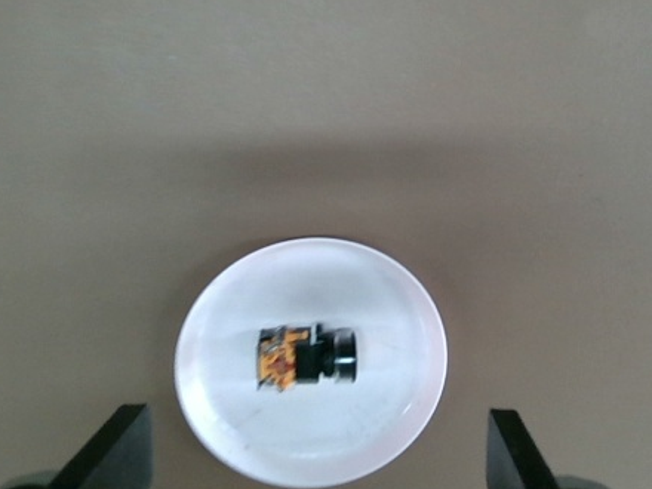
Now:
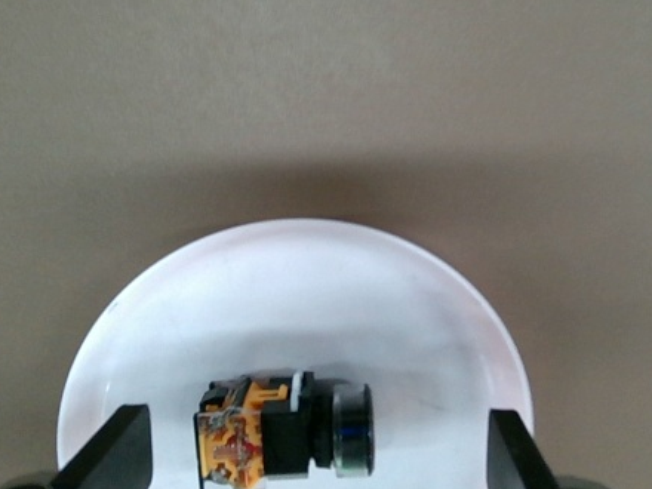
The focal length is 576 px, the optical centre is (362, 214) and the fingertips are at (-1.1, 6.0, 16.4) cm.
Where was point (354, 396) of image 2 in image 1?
[346, 338]
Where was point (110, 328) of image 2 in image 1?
[208, 296]
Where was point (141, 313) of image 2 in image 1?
[223, 288]
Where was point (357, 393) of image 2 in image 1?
[348, 336]
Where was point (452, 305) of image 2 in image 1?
[405, 290]
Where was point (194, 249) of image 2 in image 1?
[256, 254]
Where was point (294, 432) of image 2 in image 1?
[312, 356]
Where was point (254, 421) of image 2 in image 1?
[290, 350]
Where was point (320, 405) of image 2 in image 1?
[327, 343]
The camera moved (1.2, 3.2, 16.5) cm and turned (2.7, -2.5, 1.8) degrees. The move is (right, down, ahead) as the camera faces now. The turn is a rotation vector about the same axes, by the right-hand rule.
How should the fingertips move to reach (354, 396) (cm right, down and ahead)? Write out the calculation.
Same point in image 1: (346, 338)
Lens distortion: small
Without the rotation = (346, 338) rotated by (-2.7, 2.5, -1.8) degrees = (375, 367)
Parallax in y = 367 - 396 = -29 px
Pixels from centre = 367 - 214 = 153 px
Depth = (focal length * move down - pixels from centre * move ahead) / parallax = (576 * 3.2 - 153 * 16.5) / (-29) = (1843.2 - 2524.5) / (-29) = -681.3 / (-29) = 23.5 cm
Right of the camera = (x - centre x) * depth / focal length = (354 - 362) * 23.5 / 576 = -0.3 cm
Down from the camera = (y - centre y) * depth / focal length = (396 - 214) * 23.5 / 576 = 7.4 cm
Offset = (right, down, depth) - fingertips = (-0.3, 7.4, 23.5) - (-1.1, 6.0, 16.4) = (0.8, 1.4, 7.1) cm
Between the fingers? no
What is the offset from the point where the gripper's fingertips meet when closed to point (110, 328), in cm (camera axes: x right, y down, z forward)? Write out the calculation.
Same point in image 1: (208, 296)
Lens distortion: small
Without the rotation = (208, 296) rotated by (-2.7, 2.5, -1.8) degrees = (237, 327)
Parallax in x = 237 - 110 = 127 px
Pixels from centre = 237 - 362 = -125 px
Depth = (focal length * move right - pixels from centre * move ahead) / parallax = (576 * 1.2 - (-125) * 16.5) / 127 = (691.2 - (-2062.5)) / 127 = 2753.7 / 127 = 21.7 cm
Right of the camera = (x - centre x) * depth / focal length = (110 - 362) * 21.7 / 576 = -9.5 cm
Down from the camera = (y - centre y) * depth / focal length = (328 - 214) * 21.7 / 576 = 4.3 cm
Offset = (right, down, depth) - fingertips = (-9.5, 4.3, 21.7) - (-1.1, 6.0, 16.4) = (-8.4, -1.7, 5.3) cm
Between the fingers? no
